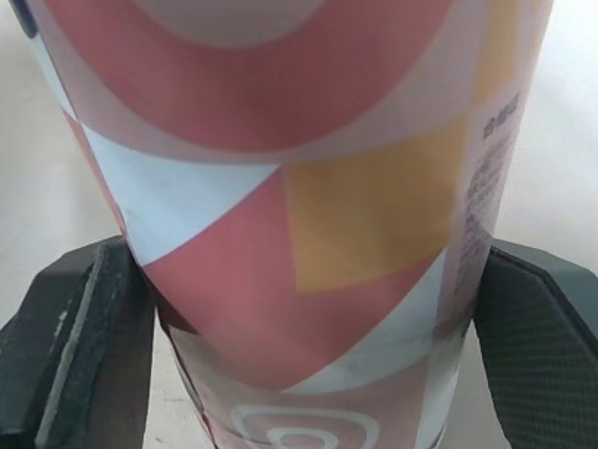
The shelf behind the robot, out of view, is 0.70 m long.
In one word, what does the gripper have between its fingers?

Container

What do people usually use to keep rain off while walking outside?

An umbrella or raincoat

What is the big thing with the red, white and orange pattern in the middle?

A cylindrical container

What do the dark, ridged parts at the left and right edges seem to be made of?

Rubber or plastic

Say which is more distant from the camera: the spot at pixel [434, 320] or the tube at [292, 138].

For the spot at pixel [434, 320] versus the tube at [292, 138], the deeper object is the spot at pixel [434, 320].

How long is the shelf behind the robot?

The shelf behind the robot is 0.70 m long.

